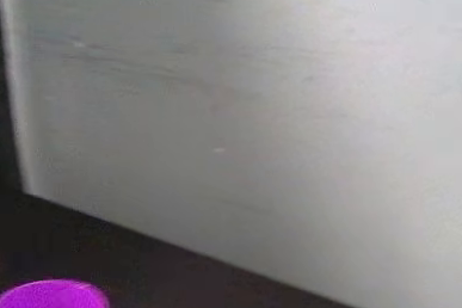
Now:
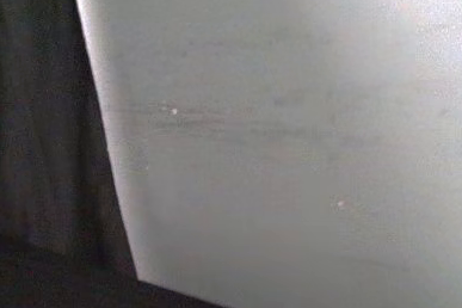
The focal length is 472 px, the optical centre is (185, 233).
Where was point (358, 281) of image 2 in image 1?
[229, 221]
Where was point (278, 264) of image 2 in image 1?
[162, 202]
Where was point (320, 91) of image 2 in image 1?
[213, 45]
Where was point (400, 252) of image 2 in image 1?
[265, 197]
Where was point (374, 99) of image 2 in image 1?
[257, 59]
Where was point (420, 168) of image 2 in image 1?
[287, 125]
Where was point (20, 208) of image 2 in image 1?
out of view
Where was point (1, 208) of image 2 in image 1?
out of view
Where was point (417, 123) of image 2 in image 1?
[288, 85]
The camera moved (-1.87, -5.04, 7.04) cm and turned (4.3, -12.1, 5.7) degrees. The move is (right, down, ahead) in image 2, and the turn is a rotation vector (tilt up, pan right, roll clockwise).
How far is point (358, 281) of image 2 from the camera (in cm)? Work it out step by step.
In image 1: (229, 221)
Lens distortion: small
Corrected for the turn = (229, 221) rotated by (-4.3, 12.1, -5.7) degrees = (333, 247)
Parallax in y = 247 - 281 = -34 px
Pixels from centre = 247 - 233 = 14 px
Depth = (focal length · move down - pixels from centre · move ahead) / parallax = (472 · (-5.04) - 14 · 7.04) / (-34) = (-2378.88 - 98.56) / (-34) = -2477.44 / (-34) = 72.9 cm
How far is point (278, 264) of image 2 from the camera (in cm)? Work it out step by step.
In image 1: (162, 202)
Lens distortion: small
Corrected for the turn = (162, 202) rotated by (-4.3, 12.1, -5.7) degrees = (261, 235)
Parallax in y = 235 - 264 = -29 px
Pixels from centre = 235 - 233 = 2 px
Depth = (focal length · move down - pixels from centre · move ahead) / parallax = (472 · (-5.04) - 2 · 7.04) / (-29) = (-2378.88 - 14.08) / (-29) = -2392.96 / (-29) = 82.5 cm
